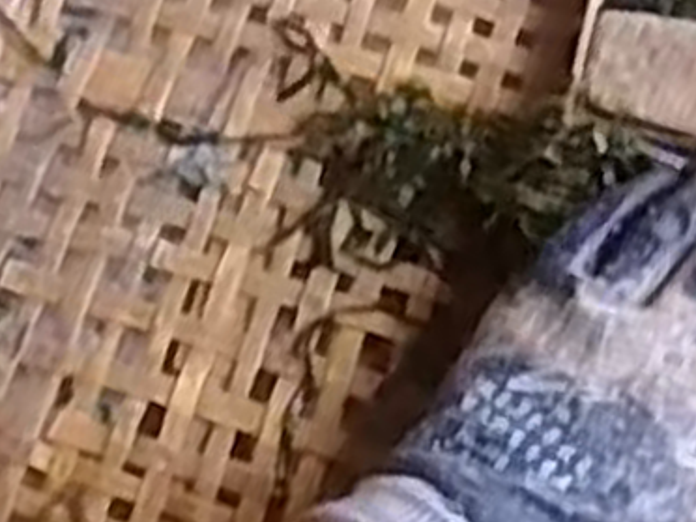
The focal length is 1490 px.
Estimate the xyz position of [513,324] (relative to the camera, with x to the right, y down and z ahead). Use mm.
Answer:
(55, 21, 491)

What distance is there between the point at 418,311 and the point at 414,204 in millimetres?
40

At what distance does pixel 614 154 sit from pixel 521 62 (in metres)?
0.065

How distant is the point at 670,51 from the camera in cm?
54.6

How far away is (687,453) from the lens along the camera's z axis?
18.32 inches

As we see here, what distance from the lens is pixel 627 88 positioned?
54.3cm

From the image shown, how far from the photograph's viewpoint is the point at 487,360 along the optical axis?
488mm

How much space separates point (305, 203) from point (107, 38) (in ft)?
0.382

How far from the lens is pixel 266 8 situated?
0.601 meters

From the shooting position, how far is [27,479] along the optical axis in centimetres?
56.0

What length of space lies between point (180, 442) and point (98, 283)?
7.3 cm

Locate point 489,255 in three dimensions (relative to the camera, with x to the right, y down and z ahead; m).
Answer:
(0.051, -0.002, 0.535)

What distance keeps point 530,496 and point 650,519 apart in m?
0.039

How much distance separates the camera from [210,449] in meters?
0.550

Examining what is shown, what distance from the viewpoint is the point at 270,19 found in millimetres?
596

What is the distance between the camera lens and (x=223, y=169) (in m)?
0.583

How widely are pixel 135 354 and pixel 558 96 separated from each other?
0.185 metres

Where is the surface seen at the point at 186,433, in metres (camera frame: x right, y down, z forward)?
(-0.058, 0.062, 0.552)
